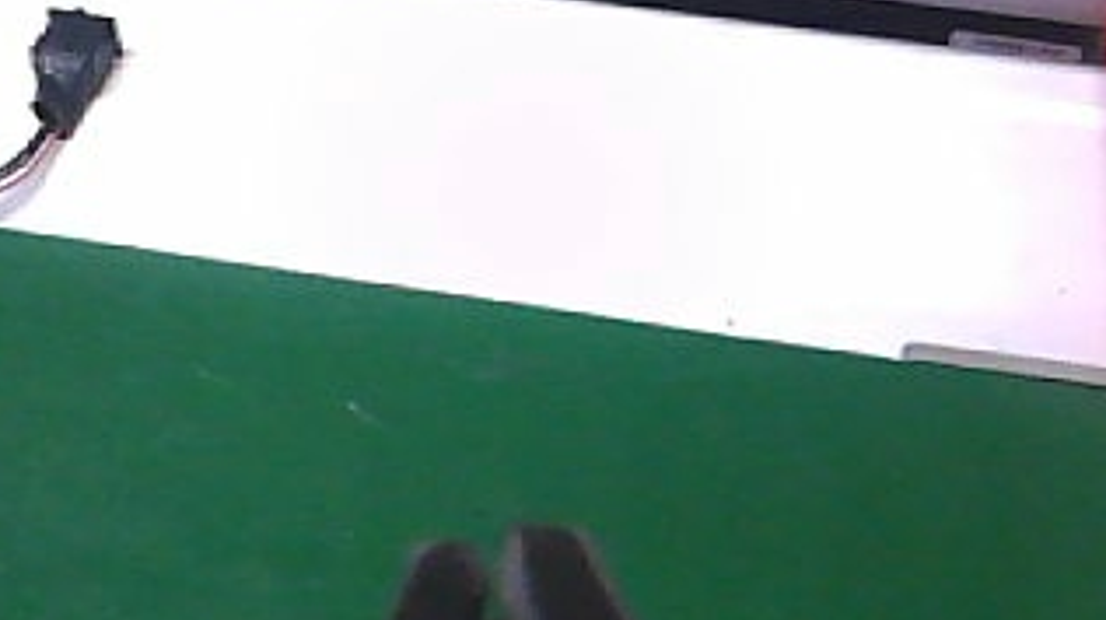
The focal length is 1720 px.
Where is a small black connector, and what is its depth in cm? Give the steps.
Pixel: (78, 50)
Endpoints: (39, 118), (94, 16)
Span in pixels = sqrt((94 - 39)^2 + (118 - 16)^2) = 116 px
Real span: about 3.5 cm
Depth = focal length * real span / span in pixels = 1720 * 3.5 / 116 = 51.9 cm
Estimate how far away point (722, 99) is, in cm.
50.3
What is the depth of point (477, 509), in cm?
33.0
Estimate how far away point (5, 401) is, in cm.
34.6
